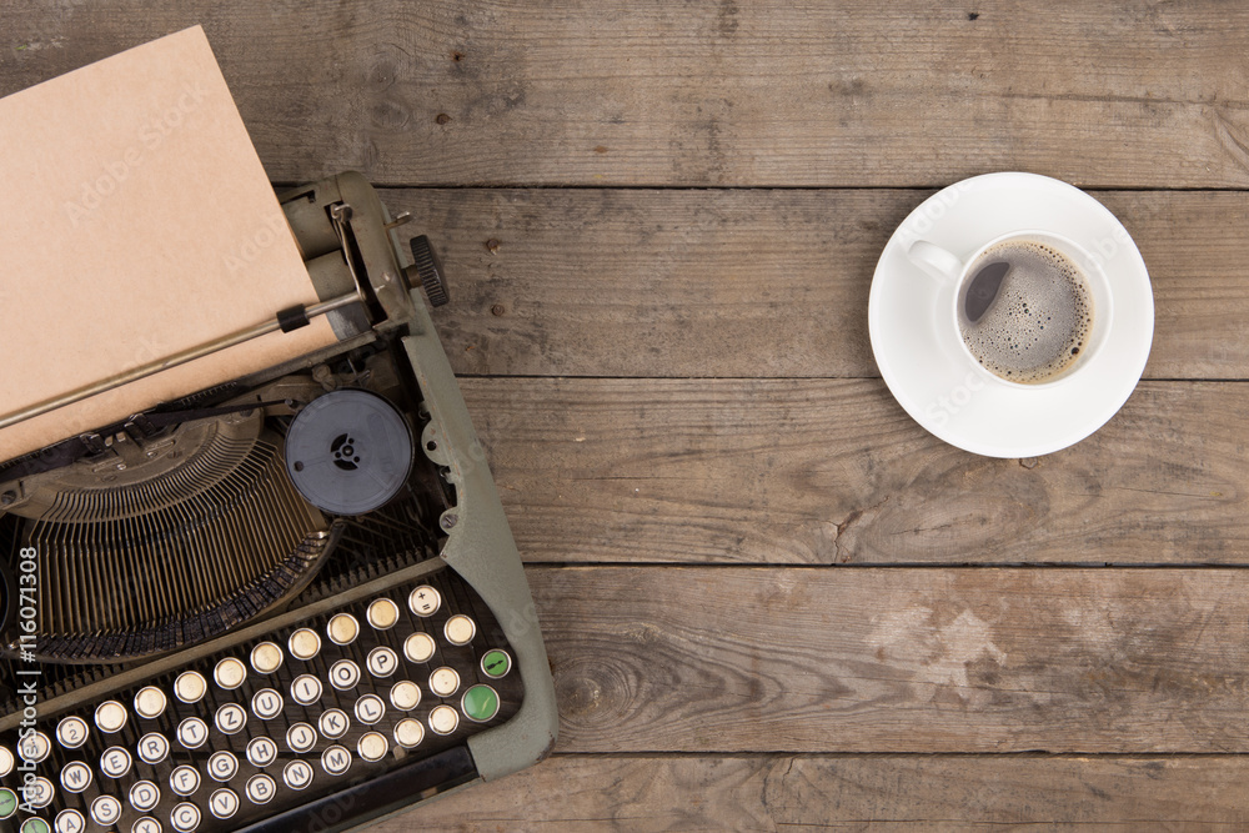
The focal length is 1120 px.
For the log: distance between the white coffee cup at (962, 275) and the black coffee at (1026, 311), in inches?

1.9

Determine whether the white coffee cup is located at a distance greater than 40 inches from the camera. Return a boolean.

False

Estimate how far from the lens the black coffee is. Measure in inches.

21.2

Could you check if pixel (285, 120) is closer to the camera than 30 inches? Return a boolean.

True

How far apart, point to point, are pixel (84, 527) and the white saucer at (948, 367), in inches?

15.9

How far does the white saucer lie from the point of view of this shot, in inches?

21.4

